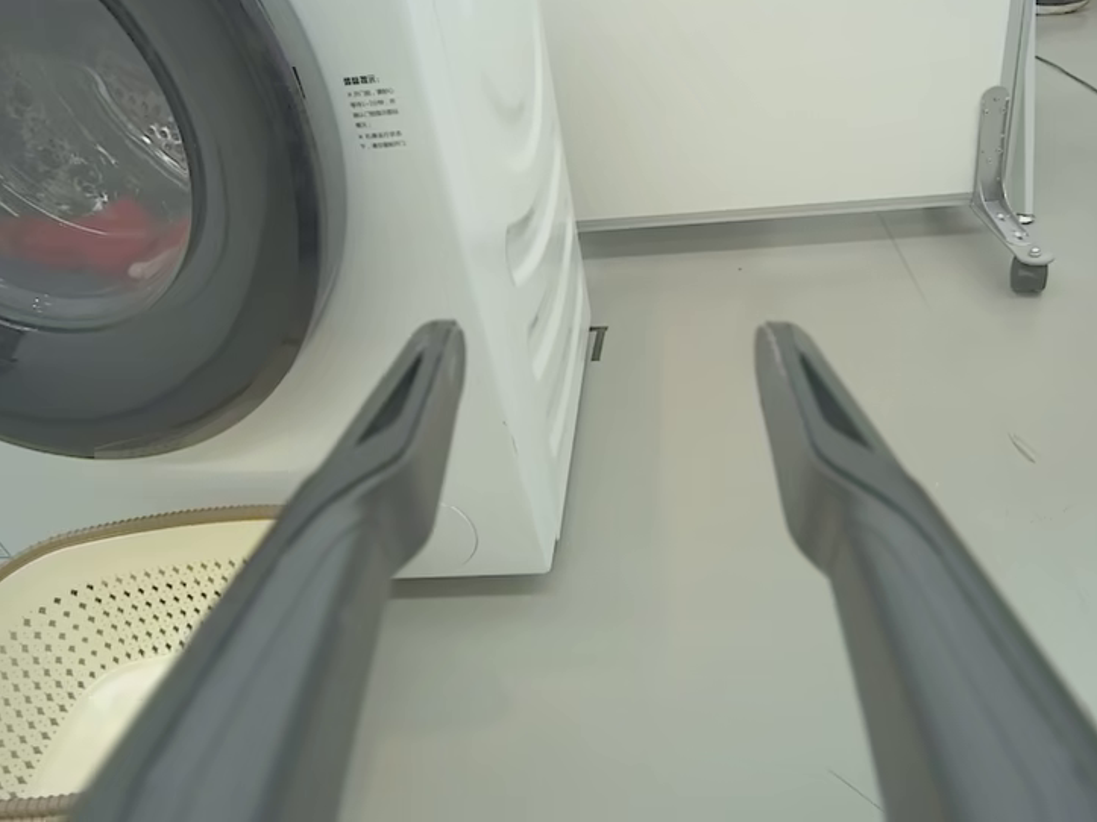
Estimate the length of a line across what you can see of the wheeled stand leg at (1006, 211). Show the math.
True size ≈ 26.3 cm
Opposite edges: (980, 106), (1027, 293)
Apparent size = √((1027 − 980)² + (293 − 106)²) = 193 px
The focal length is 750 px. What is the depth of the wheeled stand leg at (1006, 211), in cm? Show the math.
Distance from the camera = focal length × true size / apparent size = 750 × 26.3 / 193 = 102.2 cm
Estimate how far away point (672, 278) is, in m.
1.164
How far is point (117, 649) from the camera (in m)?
0.646
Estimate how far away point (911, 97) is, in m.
1.010
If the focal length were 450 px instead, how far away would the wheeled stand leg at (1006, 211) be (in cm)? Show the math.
Distance from the camera = focal length × true size / apparent size = 450 × 26.3 / 193 = 61.3 cm
